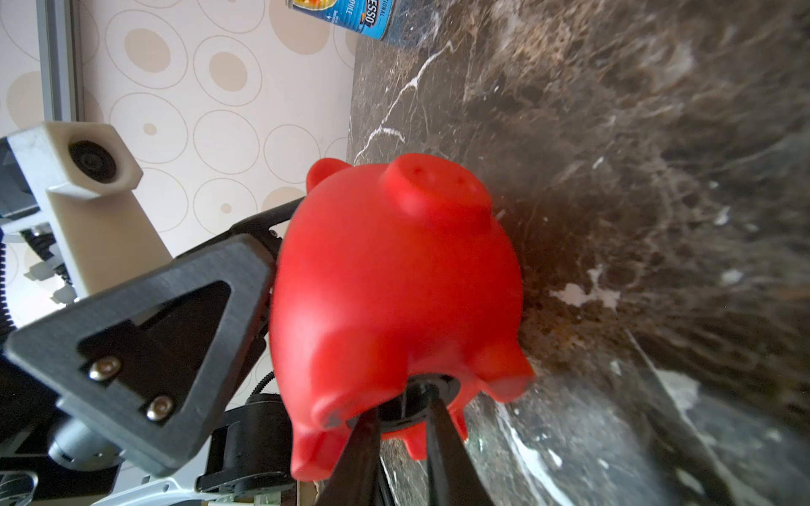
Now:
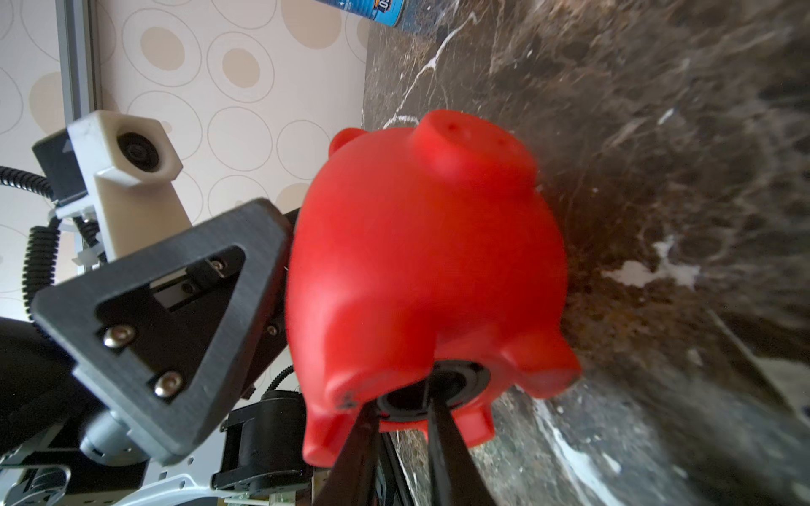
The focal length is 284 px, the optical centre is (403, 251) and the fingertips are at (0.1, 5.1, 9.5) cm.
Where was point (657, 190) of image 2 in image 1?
[591, 224]
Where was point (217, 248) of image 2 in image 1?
[202, 283]
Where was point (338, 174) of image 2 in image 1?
[317, 212]
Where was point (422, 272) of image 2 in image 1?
[395, 302]
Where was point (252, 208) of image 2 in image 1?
[235, 246]
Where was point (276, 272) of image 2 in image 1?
[261, 300]
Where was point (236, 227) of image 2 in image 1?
[220, 263]
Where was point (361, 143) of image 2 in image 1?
[337, 181]
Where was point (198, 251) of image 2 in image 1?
[182, 286]
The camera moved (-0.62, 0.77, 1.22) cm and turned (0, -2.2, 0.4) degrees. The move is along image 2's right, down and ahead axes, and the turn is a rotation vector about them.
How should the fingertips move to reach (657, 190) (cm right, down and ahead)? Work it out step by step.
Match in image 1: (591, 224)
Lens distortion: small
Without the rotation = (591, 224) rotated by (0, 2.2, -0.4) degrees = (607, 222)
Disparity in x = 607 − 657 = -50 px
Pixels from centre = 607 − 403 = 204 px
Depth = (focal length × move right − pixels from centre × move ahead) / disparity = (284 × (-0.62) − 204 × 1.22) / (-50) = (-176.08 − 248.88) / (-50) = -424.96 / (-50) = 8.5 cm
Right of the camera ≈ 7.7 cm
Down from the camera ≈ -1.7 cm
From the fingertips = (right, down, depth) − fingertips = (7.7, -1.7, 8.5) − (0.1, 5.1, 9.5) = (7.6, -6.8, -1.0) cm
Between the fingers? no
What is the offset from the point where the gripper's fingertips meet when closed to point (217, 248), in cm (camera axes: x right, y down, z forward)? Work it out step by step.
Match in image 1: (202, 283)
Lens distortion: small, but non-square pixels can throw off triangulation
Estimated depth ≈ 8.9 cm
Right of the camera = (x − centre x) × depth / focal length = (217 − 403) × 8.9 / 284 = -5.8 cm
Down from the camera = (y − centre y) × depth / focal length = (248 − 251) × 8.9 / 284 = -0.1 cm
From the fingertips = (right, down, depth) − fingertips = (-5.8, -0.1, 8.9) − (0.1, 5.1, 9.5) = (-5.9, -5.2, -0.6) cm
Between the fingers? no
